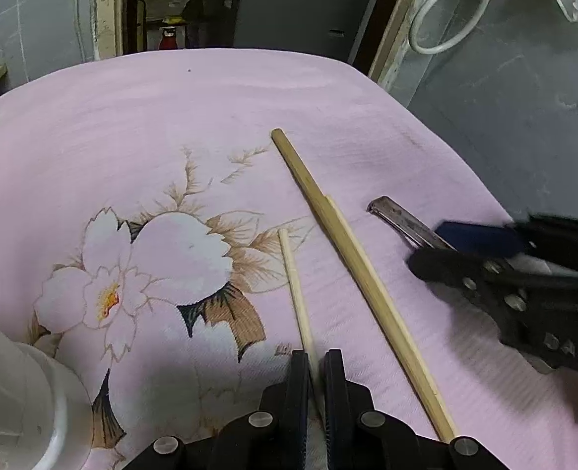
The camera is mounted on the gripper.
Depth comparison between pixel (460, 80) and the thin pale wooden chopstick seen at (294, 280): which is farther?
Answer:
pixel (460, 80)
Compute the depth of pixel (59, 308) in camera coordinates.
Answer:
10.6 cm
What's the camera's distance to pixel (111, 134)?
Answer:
17.5 cm
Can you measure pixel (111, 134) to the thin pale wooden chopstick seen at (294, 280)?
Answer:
15.9 cm
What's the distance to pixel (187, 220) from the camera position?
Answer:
14.6 cm
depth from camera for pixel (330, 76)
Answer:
29.4 cm
